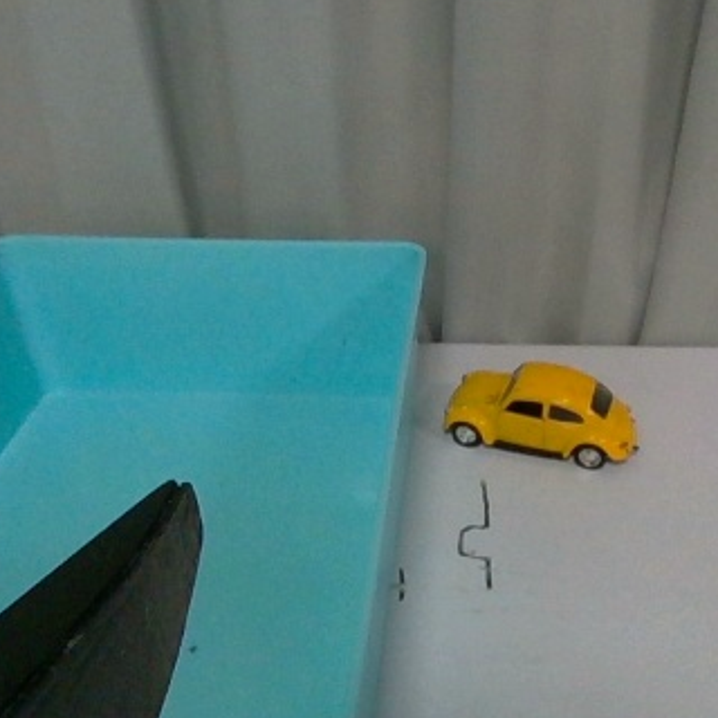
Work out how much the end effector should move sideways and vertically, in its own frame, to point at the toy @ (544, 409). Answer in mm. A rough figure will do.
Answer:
right by 33 mm, down by 217 mm
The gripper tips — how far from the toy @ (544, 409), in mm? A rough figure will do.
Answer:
375 mm
